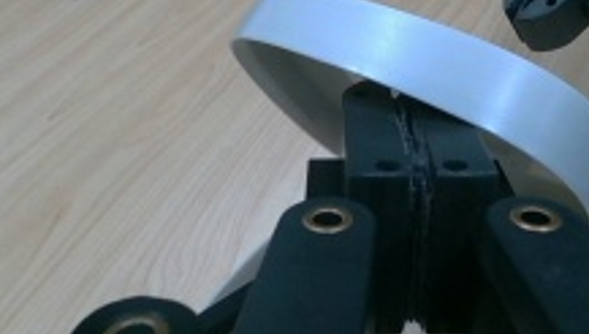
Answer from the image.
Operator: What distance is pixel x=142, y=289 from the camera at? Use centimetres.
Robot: The camera sees pixel x=142, y=289 at a depth of 28.2 cm.
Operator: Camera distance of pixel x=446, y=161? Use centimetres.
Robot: Pixel x=446, y=161 has a depth from the camera of 8.6 cm.
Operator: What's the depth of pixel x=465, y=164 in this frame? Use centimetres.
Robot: In camera coordinates, pixel x=465, y=164 has a depth of 8.5 cm.
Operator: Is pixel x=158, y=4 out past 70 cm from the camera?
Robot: no
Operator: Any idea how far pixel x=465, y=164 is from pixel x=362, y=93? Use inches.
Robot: The 3D distance between pixel x=465, y=164 and pixel x=362, y=93 comes to 1.6 in.
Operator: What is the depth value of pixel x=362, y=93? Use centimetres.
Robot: Pixel x=362, y=93 has a depth from the camera of 12.1 cm.
